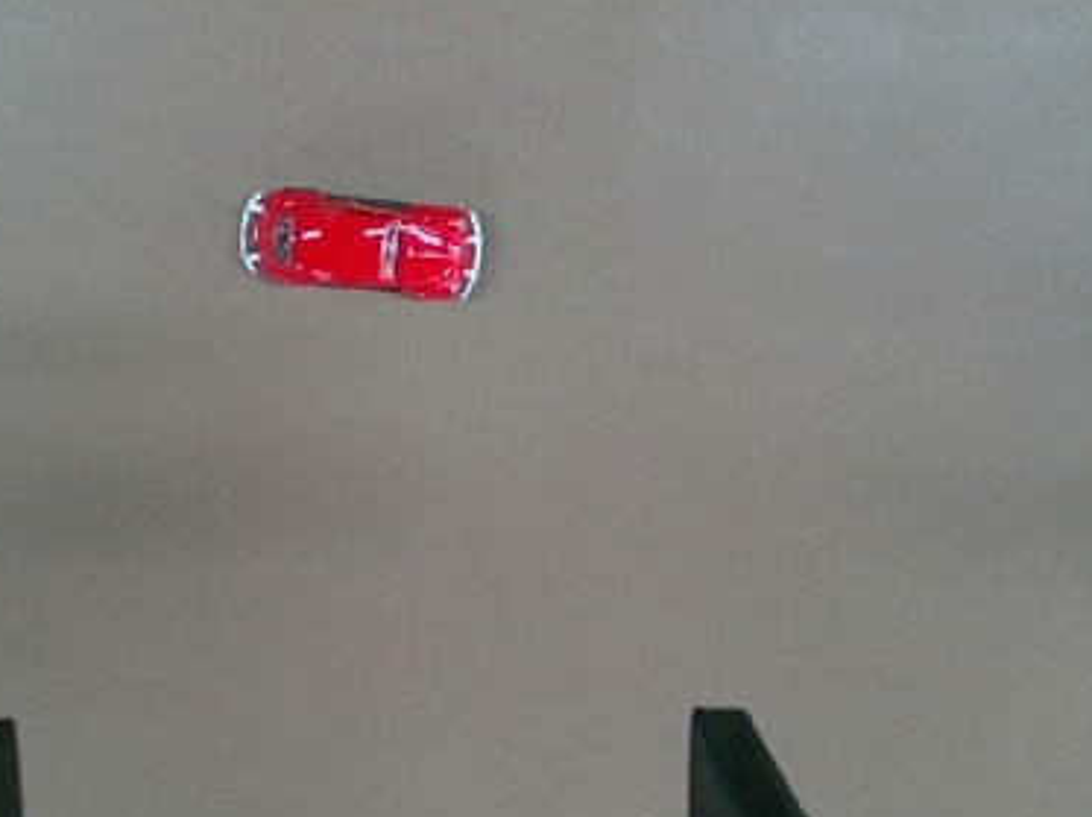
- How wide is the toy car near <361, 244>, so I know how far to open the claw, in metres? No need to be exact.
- Maybe 0.04 metres.
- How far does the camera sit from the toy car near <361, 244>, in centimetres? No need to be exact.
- About 54 centimetres from the camera.
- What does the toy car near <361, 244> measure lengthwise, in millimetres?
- Estimated 119 millimetres.
